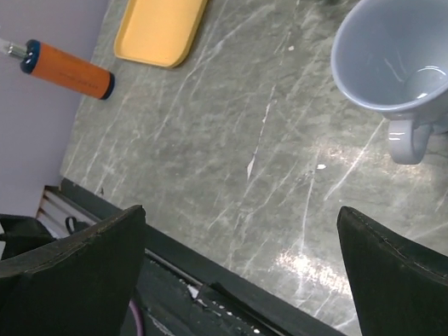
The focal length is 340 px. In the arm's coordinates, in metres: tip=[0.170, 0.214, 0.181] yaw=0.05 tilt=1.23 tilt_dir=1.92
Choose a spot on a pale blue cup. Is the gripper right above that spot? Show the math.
Pale blue cup: pixel (409, 50)
Where the gripper would land: (381, 235)
Offset right in the picture ≈ 0.048 m
Offset up in the picture ≈ 0.129 m
Picture right, in the arm's axes = (cos(yaw), sin(yaw)) = (cos(0.05), sin(0.05)) = (0.999, 0.050)
Picture up, in the arm's axes = (-sin(yaw), cos(yaw)) = (-0.050, 0.999)
Move = offset right × picture right + offset up × picture up = 0.048 × (0.999, 0.050) + 0.129 × (-0.050, 0.999) = (0.042, 0.131) m
Goal = tip + move = (0.170, 0.214) + (0.042, 0.131) = (0.212, 0.345) m
Length of the move = √(0.042² + 0.131²) = 0.138 m
Lined up (within 0.02 m)? 0.138 ≥ 0.02, so no
